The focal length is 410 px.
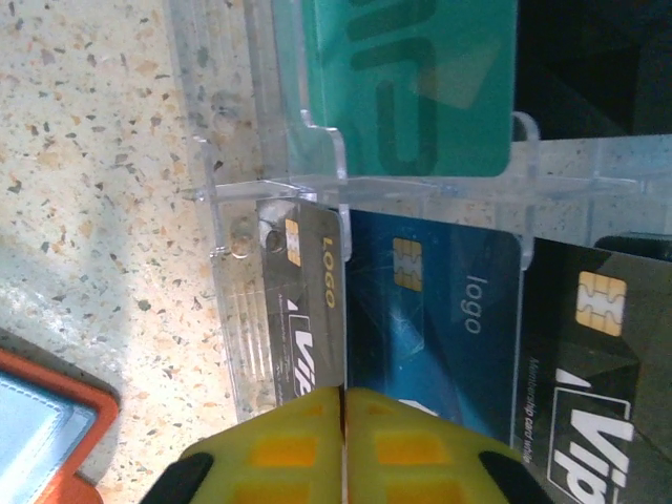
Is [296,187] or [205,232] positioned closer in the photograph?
[296,187]

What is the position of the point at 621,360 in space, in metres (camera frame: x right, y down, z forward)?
(0.053, 0.020, 0.076)

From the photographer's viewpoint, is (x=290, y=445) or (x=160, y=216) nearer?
(x=290, y=445)

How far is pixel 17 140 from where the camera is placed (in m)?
0.106

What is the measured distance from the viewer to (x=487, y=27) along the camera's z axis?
63mm

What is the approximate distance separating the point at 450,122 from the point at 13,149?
4.36 inches

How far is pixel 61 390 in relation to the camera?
0.121 metres

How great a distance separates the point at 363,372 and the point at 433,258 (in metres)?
0.039

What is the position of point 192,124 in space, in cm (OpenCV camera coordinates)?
(-4.1, -3.8, 11.7)

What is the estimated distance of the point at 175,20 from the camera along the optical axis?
109 millimetres

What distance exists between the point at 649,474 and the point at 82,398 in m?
0.145

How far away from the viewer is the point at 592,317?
0.257 ft

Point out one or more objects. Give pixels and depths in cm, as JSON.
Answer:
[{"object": "teal card", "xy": [420, 85], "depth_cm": 7.3}, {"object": "black VIP card", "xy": [599, 368], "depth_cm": 8.0}, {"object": "black gold-lettered card", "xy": [310, 305], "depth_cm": 10.0}, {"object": "blue chip card", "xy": [441, 305], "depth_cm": 8.3}]

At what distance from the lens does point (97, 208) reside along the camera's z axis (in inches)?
4.54

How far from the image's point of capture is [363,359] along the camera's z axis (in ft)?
0.341

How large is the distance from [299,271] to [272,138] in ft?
0.151

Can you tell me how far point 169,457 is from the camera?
0.459 feet
